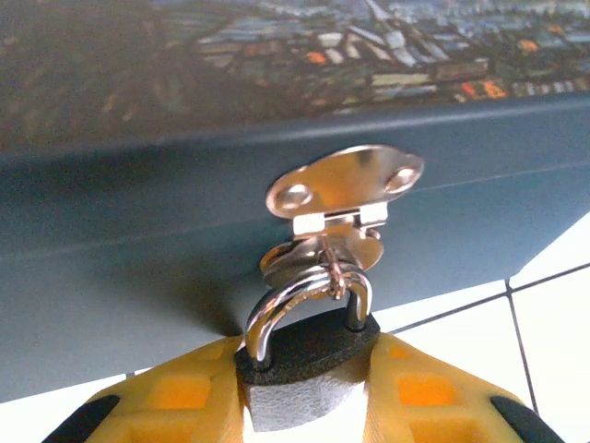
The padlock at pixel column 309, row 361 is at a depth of 3.1 inches.
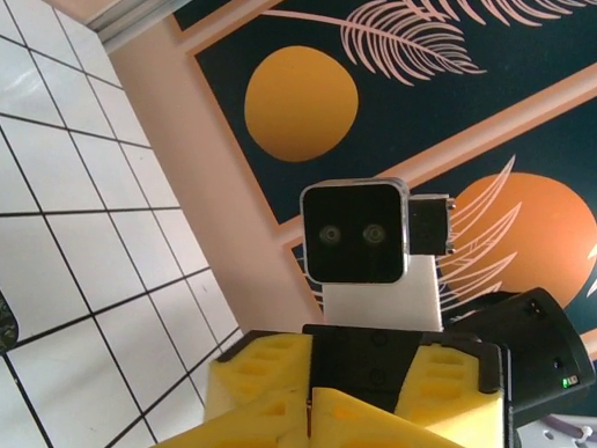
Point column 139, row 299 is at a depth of 18.9 inches.
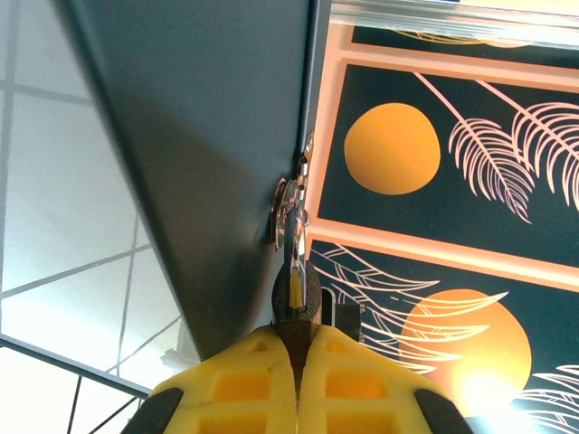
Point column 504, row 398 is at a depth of 24.7 inches.
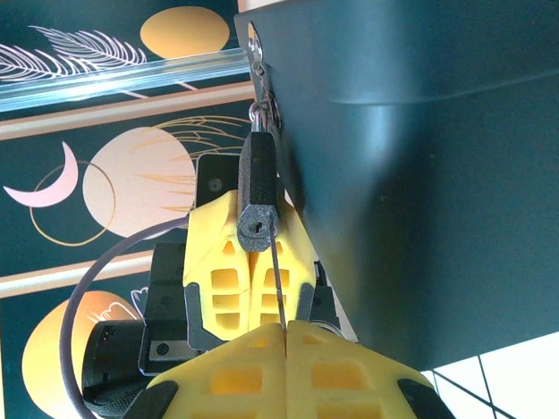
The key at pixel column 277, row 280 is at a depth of 4.8 inches.
